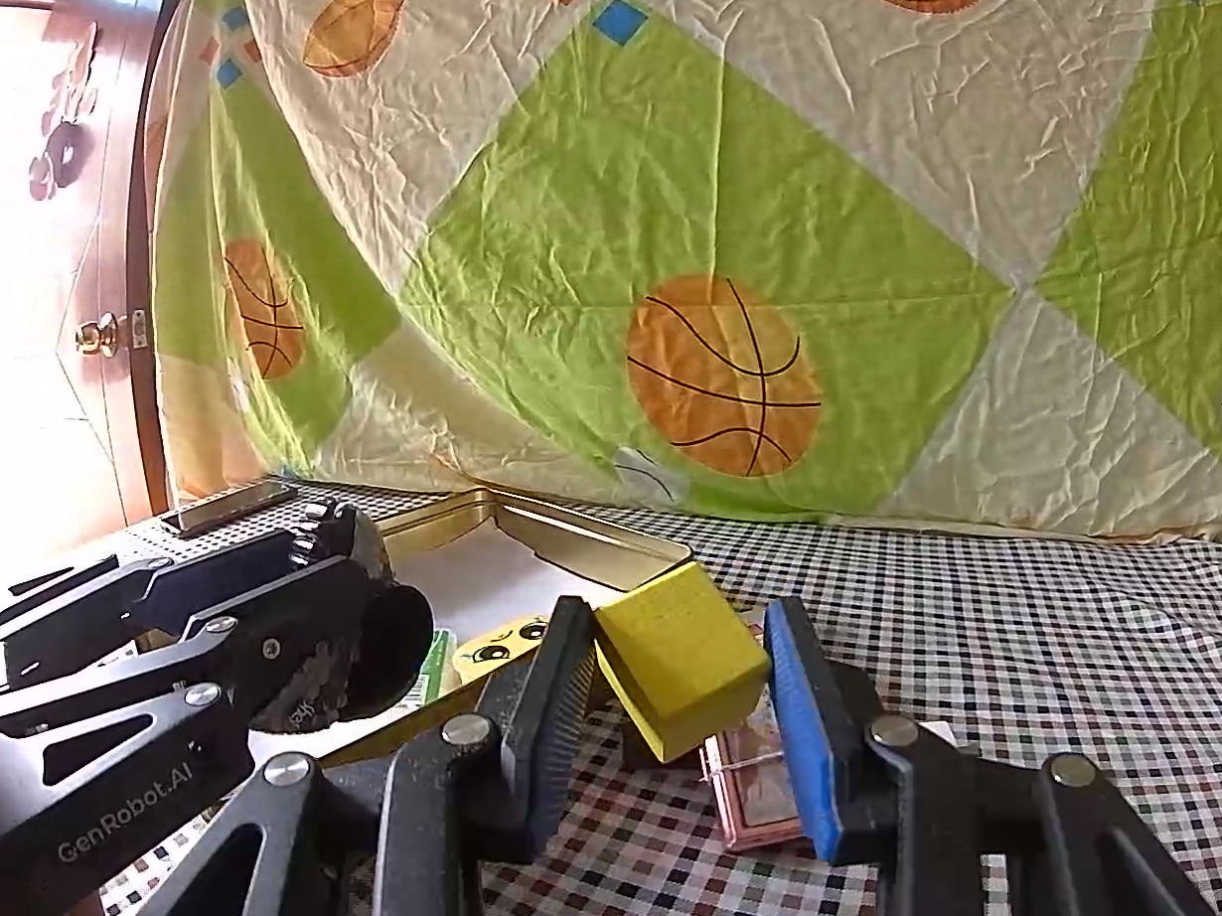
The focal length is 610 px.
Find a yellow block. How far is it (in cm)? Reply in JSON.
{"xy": [681, 662], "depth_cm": 10.8}
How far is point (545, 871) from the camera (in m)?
0.177
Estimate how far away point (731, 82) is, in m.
0.413
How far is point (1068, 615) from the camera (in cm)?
33.7
